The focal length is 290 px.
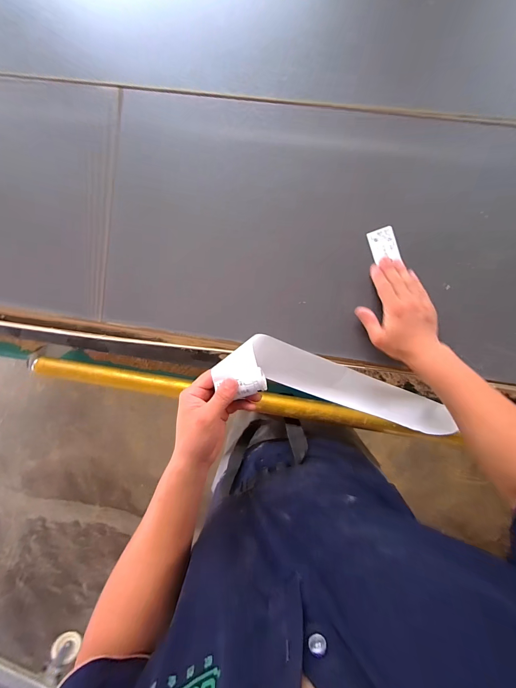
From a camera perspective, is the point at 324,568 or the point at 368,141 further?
the point at 368,141

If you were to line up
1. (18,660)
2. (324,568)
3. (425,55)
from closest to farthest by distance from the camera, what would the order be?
1. (324,568)
2. (425,55)
3. (18,660)

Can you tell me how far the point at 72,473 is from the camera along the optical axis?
150.7cm

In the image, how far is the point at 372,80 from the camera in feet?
2.940

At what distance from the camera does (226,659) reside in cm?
19.4

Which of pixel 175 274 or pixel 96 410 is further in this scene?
pixel 96 410

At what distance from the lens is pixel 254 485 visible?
44.0 centimetres

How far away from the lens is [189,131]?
18.96 inches

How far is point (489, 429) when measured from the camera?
35.0 cm

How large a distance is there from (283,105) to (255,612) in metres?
0.636

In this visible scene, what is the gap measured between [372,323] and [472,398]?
16.2cm

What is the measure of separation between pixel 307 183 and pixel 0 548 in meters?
2.304

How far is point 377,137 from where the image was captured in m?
0.494

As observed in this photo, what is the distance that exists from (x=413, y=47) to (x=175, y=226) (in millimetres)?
906

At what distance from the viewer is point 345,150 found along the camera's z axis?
1.648ft

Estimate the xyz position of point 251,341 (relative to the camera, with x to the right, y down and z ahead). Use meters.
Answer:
(-0.008, -0.003, 0.358)

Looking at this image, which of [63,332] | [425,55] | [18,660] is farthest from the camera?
[18,660]

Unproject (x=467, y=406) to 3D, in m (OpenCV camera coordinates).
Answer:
(0.271, 0.080, 0.374)

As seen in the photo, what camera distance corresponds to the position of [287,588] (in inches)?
8.97

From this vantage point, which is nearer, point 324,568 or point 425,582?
point 425,582

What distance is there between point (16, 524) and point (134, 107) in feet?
6.692

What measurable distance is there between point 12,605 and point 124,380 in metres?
1.984

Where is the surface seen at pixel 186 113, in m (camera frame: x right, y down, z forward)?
(-0.116, -0.376, 0.473)
